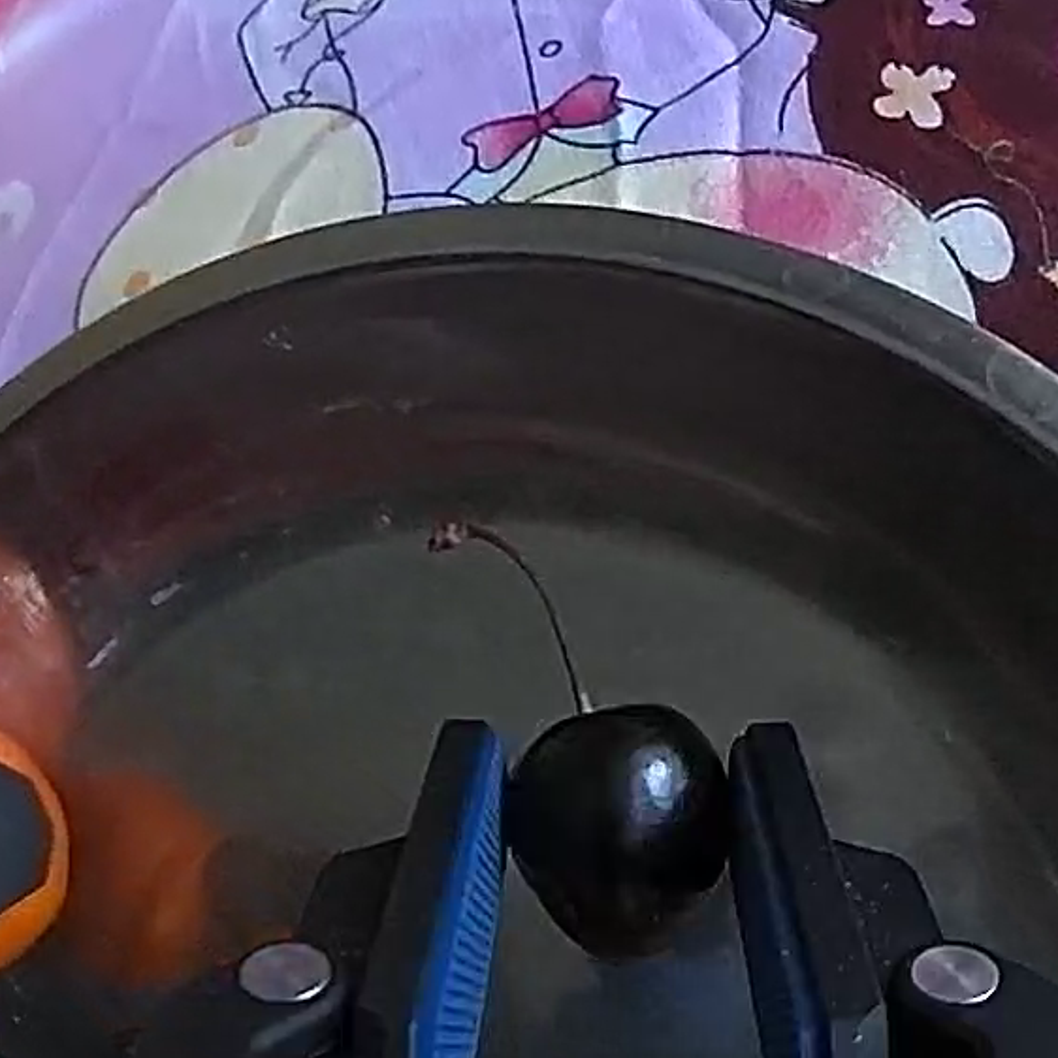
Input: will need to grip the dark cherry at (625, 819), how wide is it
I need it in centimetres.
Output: Approx. 2.4 centimetres.
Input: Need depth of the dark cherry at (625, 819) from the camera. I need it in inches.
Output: Approx. 4.4 inches.
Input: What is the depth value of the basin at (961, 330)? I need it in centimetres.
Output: Approx. 12.5 centimetres.
